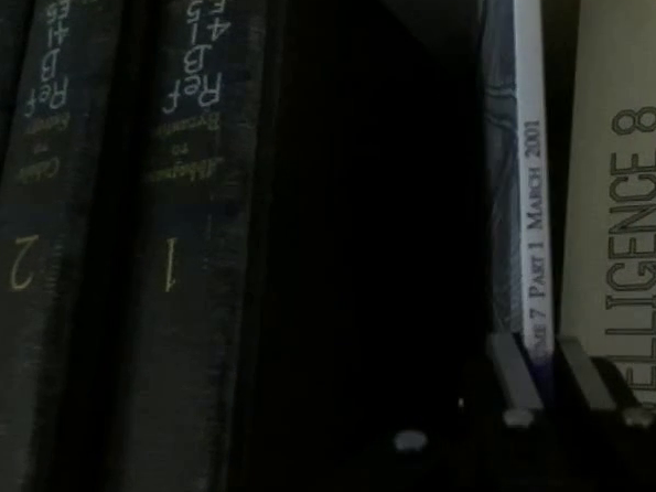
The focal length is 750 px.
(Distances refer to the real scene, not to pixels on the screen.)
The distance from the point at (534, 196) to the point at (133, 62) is 14 centimetres.
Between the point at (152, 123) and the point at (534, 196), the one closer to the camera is the point at (534, 196).
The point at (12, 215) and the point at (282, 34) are 10 centimetres apart.
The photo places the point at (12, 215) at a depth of 24 centimetres.
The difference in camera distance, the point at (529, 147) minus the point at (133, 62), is -8 centimetres.
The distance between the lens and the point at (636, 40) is 24 centimetres.
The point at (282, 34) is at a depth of 23 centimetres.
